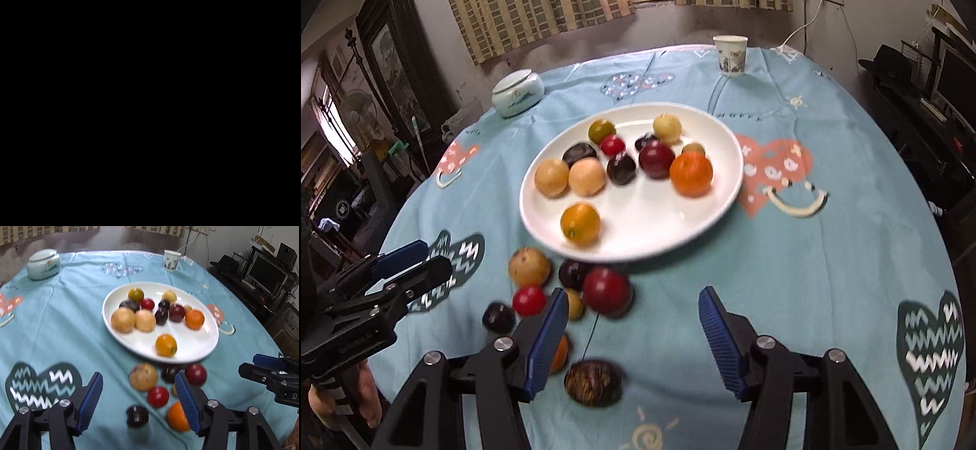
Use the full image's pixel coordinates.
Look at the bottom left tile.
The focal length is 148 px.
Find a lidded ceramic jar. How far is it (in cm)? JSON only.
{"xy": [43, 264], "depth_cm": 37.6}
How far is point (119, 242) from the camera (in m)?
1.02
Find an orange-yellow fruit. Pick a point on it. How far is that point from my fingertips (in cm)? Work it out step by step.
Where the fingertips would meet: at (137, 374), depth ≈ 13.1 cm
Orange-yellow fruit: at (166, 345), depth ≈ 23.7 cm
Ahead = object depth − fingertip depth = 23.7 − 13.1 = 10.6 cm
Right of the fingertips ≈ 4.6 cm
Down from the fingertips ≈ -2.0 cm
Total distance = √(ahead² + right² + down²) = √(10.6² + 4.6² + (-2.0)²) = 11.7 cm
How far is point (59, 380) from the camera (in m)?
0.20
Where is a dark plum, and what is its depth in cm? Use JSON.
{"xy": [137, 416], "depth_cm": 16.9}
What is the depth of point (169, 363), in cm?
23.5
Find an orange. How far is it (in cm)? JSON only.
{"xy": [177, 418], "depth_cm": 16.3}
